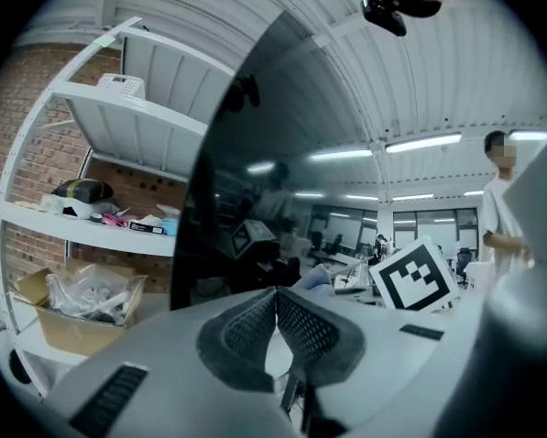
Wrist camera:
Q1. Depth of point (148, 261) from the viewer?
A1. Approx. 29.3 inches

Q2. Tell me: point (162, 161) or point (156, 175), which is nearer the camera?
A2. Point (162, 161)

Q3. Depth of point (176, 192) minus depth of point (158, 244)?
A3. Approx. 21.2 inches

Q4. What is the distance between the camera and point (188, 129)?
A4. Approx. 15.0 inches

Q5. What is the distance between point (188, 129) and point (162, 161), measured point to point?
A5. Approx. 17.9 inches

